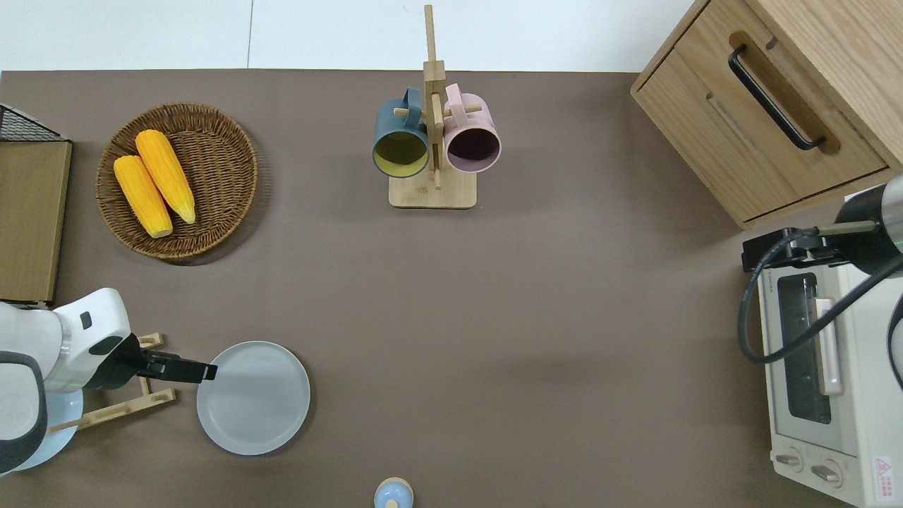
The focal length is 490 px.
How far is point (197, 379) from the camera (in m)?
0.649
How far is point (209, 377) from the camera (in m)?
0.691
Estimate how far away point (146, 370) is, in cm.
61.8
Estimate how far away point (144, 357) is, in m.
0.618
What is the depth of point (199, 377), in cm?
65.2
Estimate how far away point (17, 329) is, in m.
0.484
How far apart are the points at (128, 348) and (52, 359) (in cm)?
9.0
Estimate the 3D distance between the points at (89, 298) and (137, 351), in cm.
9.2
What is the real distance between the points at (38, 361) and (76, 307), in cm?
7.2
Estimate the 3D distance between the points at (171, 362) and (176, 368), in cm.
1.2
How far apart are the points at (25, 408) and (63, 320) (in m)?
0.115
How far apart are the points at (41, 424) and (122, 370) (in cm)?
13.3
